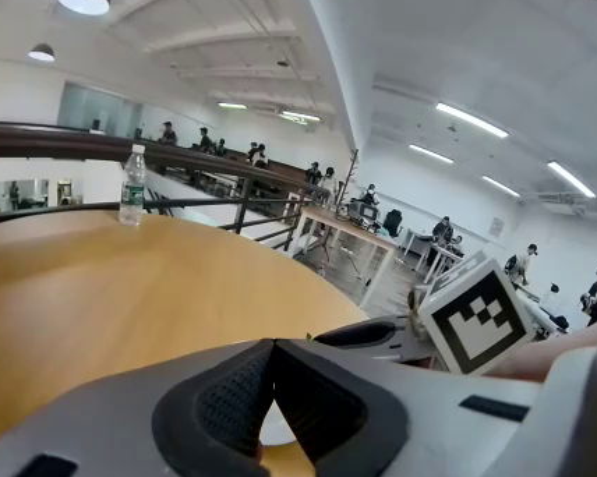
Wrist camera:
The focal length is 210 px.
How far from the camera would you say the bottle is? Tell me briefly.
Depth: 0.46 meters.

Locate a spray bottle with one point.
I can't spot any spray bottle.

